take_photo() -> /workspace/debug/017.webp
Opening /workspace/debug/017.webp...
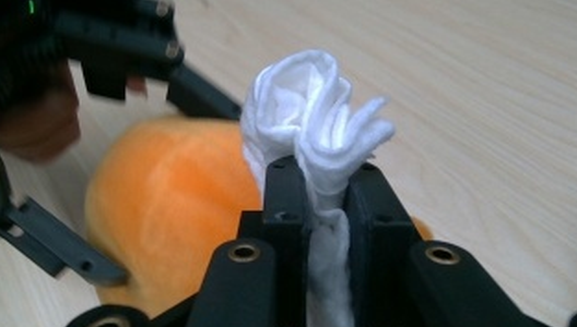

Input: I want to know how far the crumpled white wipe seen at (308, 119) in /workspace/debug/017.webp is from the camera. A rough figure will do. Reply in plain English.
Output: The z-distance from the camera to the crumpled white wipe seen at (308, 119) in /workspace/debug/017.webp is 10 cm.
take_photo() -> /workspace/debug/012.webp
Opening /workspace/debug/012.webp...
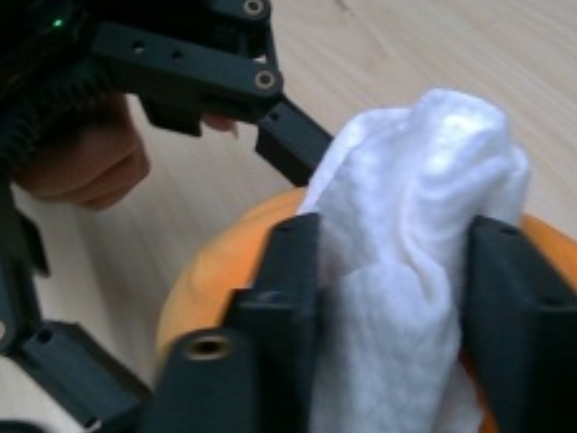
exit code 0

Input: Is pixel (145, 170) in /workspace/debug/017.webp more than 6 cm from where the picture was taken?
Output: yes
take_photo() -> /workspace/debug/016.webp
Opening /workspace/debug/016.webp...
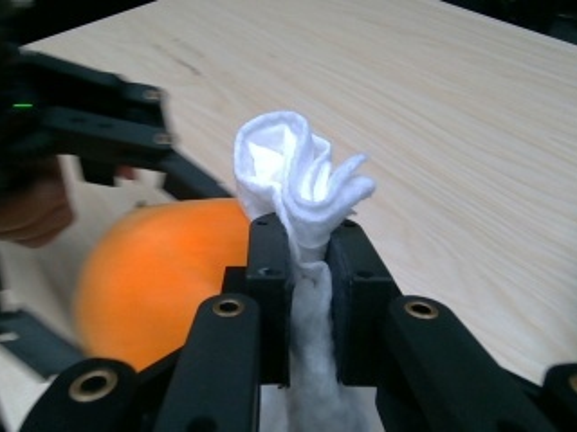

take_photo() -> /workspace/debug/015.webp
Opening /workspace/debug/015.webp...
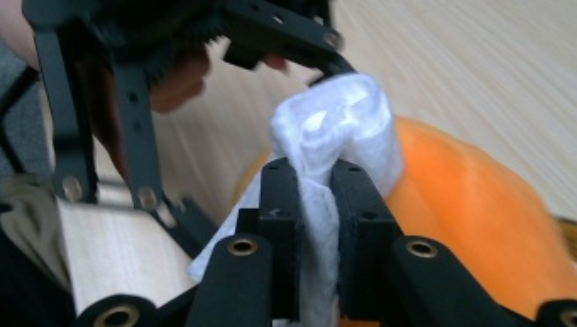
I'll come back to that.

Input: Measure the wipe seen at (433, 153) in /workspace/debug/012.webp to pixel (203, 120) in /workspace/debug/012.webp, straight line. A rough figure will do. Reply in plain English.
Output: As the crow flies, the wipe seen at (433, 153) in /workspace/debug/012.webp to pixel (203, 120) in /workspace/debug/012.webp is 10 cm.
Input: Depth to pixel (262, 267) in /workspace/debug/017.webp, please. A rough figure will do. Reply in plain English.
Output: The scene depth at pixel (262, 267) in /workspace/debug/017.webp is 6 cm.
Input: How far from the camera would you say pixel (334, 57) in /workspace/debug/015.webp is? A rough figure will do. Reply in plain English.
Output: Pixel (334, 57) in /workspace/debug/015.webp has a depth from the camera of 15 cm.
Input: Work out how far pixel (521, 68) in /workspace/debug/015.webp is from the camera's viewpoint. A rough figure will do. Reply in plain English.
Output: Measured from the camera, pixel (521, 68) in /workspace/debug/015.webp is 31 cm away.
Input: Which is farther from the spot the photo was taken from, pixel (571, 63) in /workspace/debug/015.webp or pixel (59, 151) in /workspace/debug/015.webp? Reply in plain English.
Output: Between pixel (571, 63) in /workspace/debug/015.webp and pixel (59, 151) in /workspace/debug/015.webp, the more distant from the lens is pixel (571, 63) in /workspace/debug/015.webp.
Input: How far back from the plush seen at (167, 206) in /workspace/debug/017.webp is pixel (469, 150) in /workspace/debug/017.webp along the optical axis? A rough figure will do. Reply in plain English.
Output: How much farther pixel (469, 150) in /workspace/debug/017.webp is than the plush seen at (167, 206) in /workspace/debug/017.webp from the camera: 17 cm.
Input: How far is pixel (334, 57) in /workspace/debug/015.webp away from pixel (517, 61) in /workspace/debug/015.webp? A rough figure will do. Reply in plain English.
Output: The actual distance between pixel (334, 57) in /workspace/debug/015.webp and pixel (517, 61) in /workspace/debug/015.webp is close to 24 cm.
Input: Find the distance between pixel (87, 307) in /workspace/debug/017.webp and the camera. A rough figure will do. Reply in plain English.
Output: The camera is separated from pixel (87, 307) in /workspace/debug/017.webp by 21 cm.
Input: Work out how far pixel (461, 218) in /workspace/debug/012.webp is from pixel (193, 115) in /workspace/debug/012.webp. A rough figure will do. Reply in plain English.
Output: The Euclidean distance from pixel (461, 218) in /workspace/debug/012.webp to pixel (193, 115) in /workspace/debug/012.webp measures 10 cm.
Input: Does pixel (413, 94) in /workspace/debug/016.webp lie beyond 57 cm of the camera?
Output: no
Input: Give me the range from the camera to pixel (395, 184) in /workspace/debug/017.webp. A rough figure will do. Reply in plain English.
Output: Along the camera's viewing axis, pixel (395, 184) in /workspace/debug/017.webp is 26 cm out.
